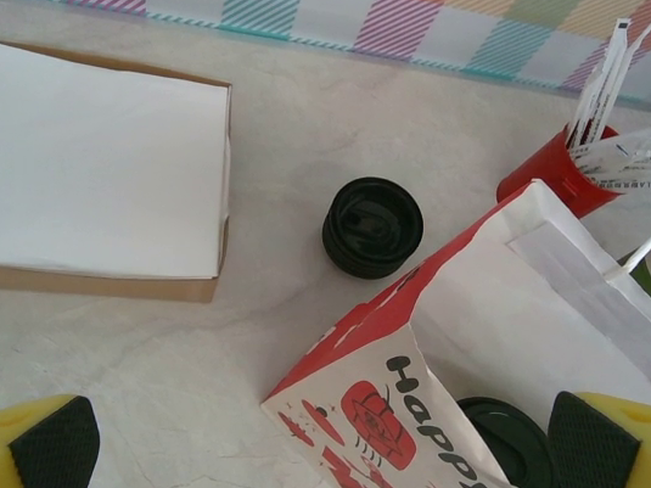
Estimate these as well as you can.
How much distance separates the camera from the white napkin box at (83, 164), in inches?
Roughly 15.1 inches.
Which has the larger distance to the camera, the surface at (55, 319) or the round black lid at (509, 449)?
The surface at (55, 319).
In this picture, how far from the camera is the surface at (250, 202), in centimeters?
Roughly 48.0 centimeters.
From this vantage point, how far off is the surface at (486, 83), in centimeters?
Roughly 67.8 centimeters.
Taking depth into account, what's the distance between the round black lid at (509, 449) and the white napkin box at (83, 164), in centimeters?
Roughly 37.8 centimeters.
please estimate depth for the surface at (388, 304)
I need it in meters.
Roughly 0.236 meters.
